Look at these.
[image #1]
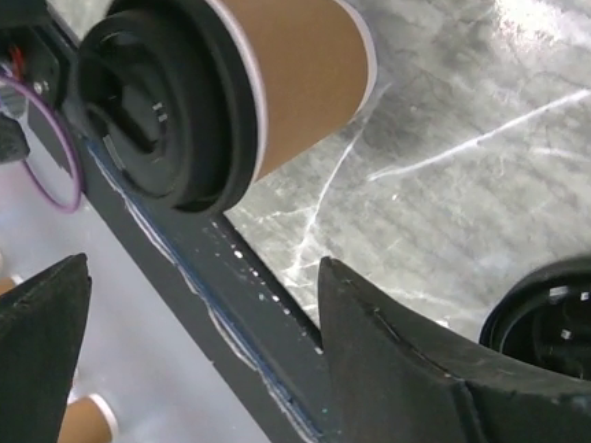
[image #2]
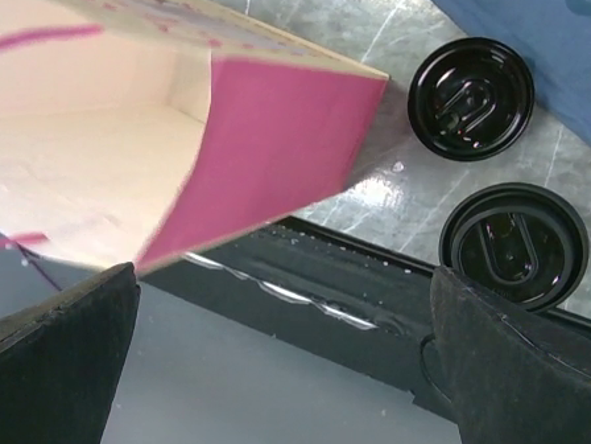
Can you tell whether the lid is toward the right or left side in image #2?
right
